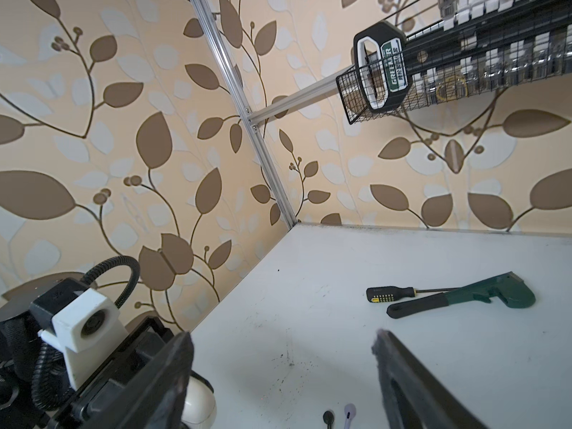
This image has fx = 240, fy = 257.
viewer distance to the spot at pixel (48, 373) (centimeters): 20
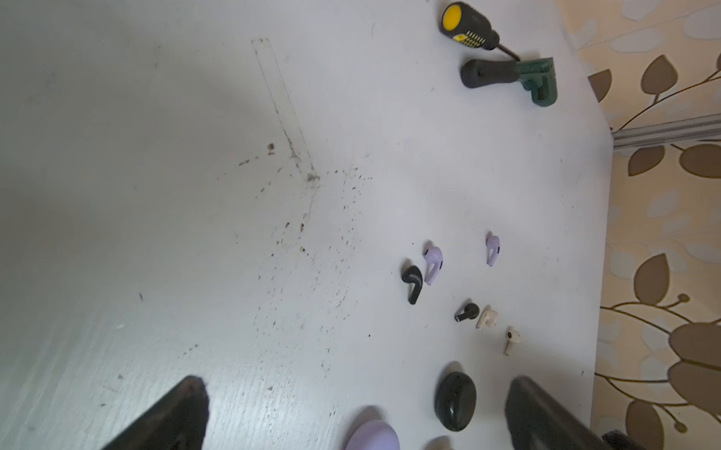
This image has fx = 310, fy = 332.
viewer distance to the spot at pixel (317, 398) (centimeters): 21
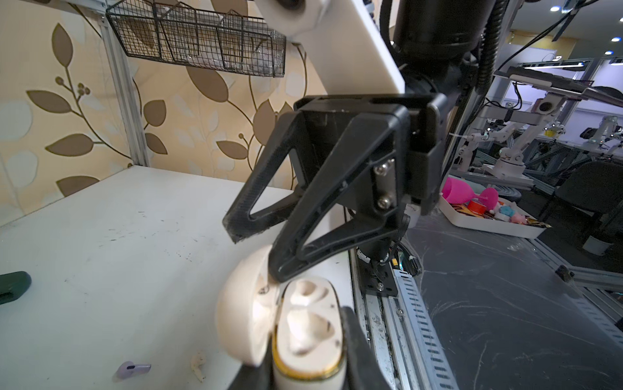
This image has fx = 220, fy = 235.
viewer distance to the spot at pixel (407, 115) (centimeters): 11
